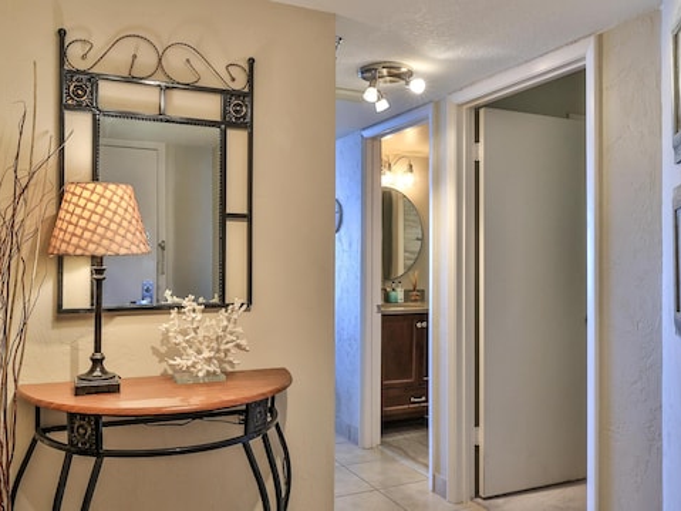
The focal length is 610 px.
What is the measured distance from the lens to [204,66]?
7.06 feet

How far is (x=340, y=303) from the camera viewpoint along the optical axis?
445 centimetres

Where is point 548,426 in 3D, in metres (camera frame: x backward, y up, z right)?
(-3.39, -0.95, 1.16)

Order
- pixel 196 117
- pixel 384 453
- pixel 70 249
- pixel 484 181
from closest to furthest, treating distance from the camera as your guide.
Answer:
pixel 70 249 < pixel 196 117 < pixel 484 181 < pixel 384 453

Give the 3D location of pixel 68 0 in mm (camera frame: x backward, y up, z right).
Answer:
(-1961, 825, -881)

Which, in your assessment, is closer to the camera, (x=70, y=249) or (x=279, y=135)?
(x=70, y=249)

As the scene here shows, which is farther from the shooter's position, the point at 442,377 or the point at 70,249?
the point at 442,377

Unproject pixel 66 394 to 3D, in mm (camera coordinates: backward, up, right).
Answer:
(-1756, -405, -797)

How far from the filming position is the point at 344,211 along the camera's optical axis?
4.41m

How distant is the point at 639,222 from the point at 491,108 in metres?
1.21

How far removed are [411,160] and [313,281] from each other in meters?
3.02

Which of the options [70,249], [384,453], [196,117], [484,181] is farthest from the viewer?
[384,453]

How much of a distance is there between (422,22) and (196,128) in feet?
3.20

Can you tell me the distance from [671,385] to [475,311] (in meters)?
1.37

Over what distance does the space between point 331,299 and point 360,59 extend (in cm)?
118

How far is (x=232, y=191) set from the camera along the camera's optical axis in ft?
7.18

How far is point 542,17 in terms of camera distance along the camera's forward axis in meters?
2.33

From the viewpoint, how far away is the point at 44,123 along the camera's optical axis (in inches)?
75.7

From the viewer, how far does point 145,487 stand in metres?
2.04

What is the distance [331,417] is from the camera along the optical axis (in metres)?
2.33

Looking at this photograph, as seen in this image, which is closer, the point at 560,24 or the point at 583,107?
the point at 560,24

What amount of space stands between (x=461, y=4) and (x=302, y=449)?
5.71ft

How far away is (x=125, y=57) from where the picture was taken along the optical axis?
2035 millimetres
